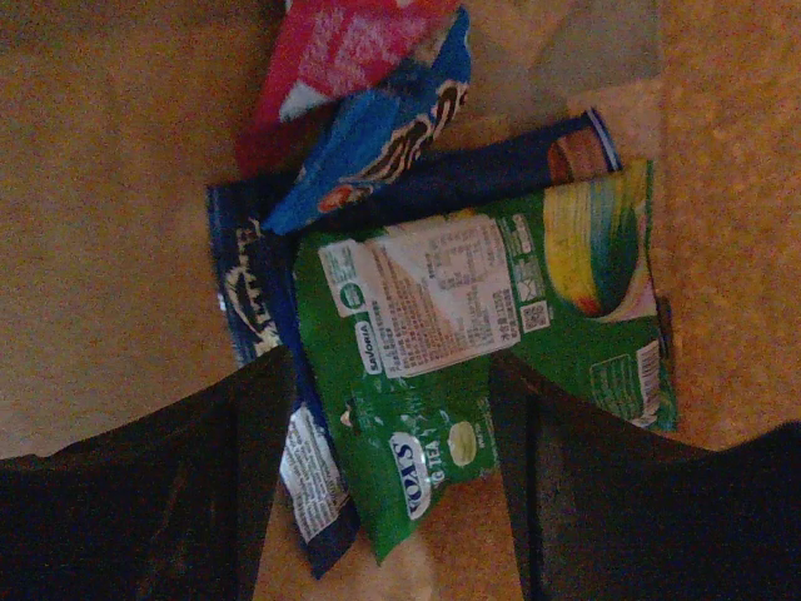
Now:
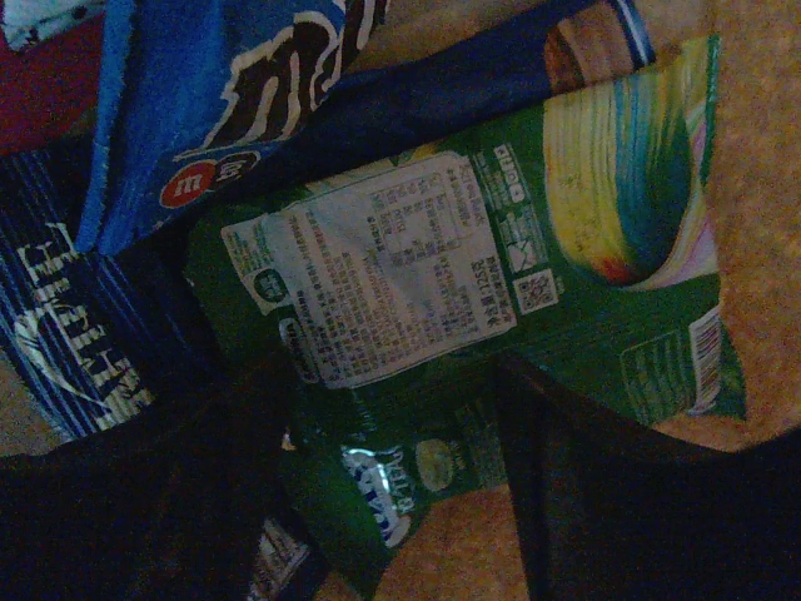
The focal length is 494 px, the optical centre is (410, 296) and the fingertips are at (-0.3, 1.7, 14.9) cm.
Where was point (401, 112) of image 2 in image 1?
[451, 184]
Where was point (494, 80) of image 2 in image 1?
[514, 171]
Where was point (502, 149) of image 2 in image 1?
[517, 217]
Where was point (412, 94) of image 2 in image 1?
[460, 174]
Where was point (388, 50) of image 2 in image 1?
[449, 142]
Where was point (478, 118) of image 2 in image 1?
[502, 194]
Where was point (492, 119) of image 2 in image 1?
[511, 196]
